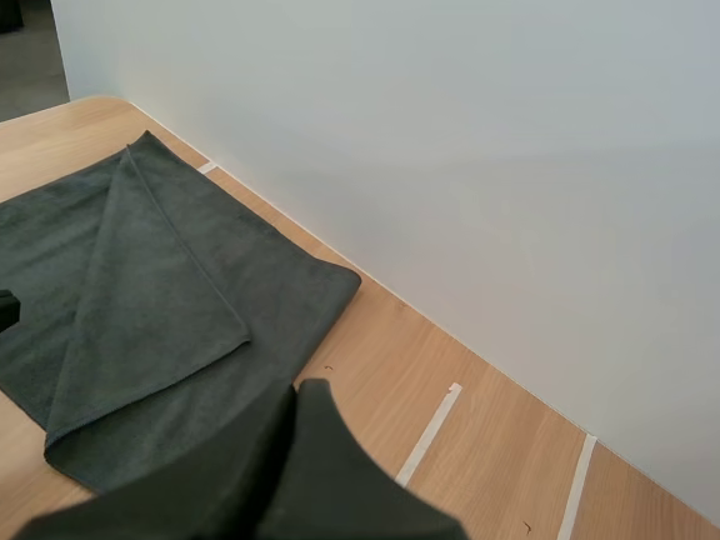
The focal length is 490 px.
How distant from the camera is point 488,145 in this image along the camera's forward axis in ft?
1.493

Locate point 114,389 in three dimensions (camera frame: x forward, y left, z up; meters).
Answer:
(0.439, 0.224, -0.109)

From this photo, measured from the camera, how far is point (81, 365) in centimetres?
44.3

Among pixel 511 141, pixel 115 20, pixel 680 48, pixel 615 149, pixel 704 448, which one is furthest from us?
pixel 115 20

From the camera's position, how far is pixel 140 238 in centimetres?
56.1

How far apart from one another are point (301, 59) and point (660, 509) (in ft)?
2.080

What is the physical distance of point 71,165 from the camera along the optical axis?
23.97 inches

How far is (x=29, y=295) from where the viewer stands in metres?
0.479

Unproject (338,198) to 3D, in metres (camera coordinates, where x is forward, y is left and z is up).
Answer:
(0.599, 0.027, 0.089)

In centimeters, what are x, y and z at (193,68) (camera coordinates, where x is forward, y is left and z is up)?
(61.9, 21.5, 26.1)

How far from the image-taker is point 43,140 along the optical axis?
2.045 feet

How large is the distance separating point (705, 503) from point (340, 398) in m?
0.423

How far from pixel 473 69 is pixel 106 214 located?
43.8 cm

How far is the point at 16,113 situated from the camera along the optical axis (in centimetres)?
160.3

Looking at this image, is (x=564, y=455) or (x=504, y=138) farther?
(x=564, y=455)

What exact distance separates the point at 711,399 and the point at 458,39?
0.416 meters

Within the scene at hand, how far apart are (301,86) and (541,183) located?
28.0 cm

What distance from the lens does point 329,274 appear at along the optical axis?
0.601 metres

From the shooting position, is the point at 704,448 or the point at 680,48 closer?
the point at 680,48

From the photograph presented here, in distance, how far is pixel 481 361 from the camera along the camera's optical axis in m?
0.600

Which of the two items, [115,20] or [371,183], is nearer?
[371,183]

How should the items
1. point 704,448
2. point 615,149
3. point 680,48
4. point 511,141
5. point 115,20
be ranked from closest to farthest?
point 680,48 < point 615,149 < point 511,141 < point 704,448 < point 115,20

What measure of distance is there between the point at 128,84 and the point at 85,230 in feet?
0.927
